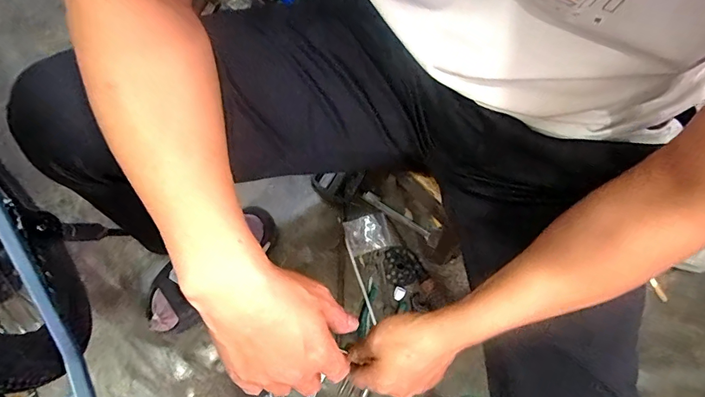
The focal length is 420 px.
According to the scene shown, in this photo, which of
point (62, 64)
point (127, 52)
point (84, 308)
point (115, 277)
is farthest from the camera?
point (115, 277)

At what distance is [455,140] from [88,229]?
1.819 ft

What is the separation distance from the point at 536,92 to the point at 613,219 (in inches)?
4.93

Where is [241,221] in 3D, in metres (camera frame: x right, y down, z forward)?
(-0.077, 0.016, 0.293)

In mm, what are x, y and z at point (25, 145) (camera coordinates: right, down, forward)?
(-272, -44, 349)

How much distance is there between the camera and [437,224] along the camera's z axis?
832 mm

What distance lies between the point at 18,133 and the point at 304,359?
0.297m

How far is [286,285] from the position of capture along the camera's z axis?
30.6 cm

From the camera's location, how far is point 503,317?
1.253ft

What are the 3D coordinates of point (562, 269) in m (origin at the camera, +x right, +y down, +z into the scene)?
(0.182, 0.062, 0.364)

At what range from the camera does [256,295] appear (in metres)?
0.290

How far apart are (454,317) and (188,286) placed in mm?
241

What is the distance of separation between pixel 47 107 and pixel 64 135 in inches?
1.05

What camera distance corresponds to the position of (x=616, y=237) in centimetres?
34.5

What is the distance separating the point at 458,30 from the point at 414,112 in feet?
0.361

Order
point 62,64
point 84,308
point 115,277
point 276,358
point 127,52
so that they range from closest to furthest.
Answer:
point 127,52 < point 276,358 < point 62,64 < point 84,308 < point 115,277

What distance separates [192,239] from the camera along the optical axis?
0.923 feet

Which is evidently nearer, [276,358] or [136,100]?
[136,100]

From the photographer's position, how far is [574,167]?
41.7 centimetres

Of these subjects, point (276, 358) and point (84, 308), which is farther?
point (84, 308)

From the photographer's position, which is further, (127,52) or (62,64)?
(62,64)

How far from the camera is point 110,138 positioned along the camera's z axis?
0.939ft

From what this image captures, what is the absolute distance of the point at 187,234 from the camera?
28.1 cm
